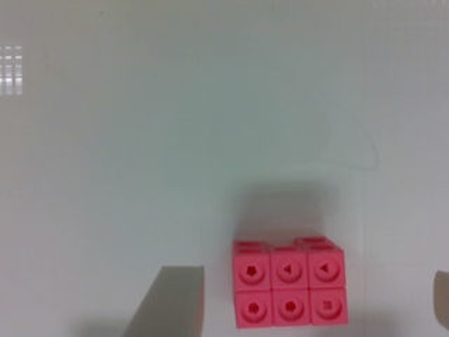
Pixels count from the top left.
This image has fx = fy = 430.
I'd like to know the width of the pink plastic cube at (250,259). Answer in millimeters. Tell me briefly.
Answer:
Around 18 millimeters, I'd say.
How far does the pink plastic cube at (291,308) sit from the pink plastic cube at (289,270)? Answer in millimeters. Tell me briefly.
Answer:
About 21 millimeters.
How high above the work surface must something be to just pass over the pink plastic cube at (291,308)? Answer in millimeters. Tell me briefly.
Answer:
It reaches 39 millimeters.
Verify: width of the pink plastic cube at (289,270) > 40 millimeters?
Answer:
No.
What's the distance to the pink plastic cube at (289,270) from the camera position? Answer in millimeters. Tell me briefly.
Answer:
The camera is 228 millimeters from the pink plastic cube at (289,270).
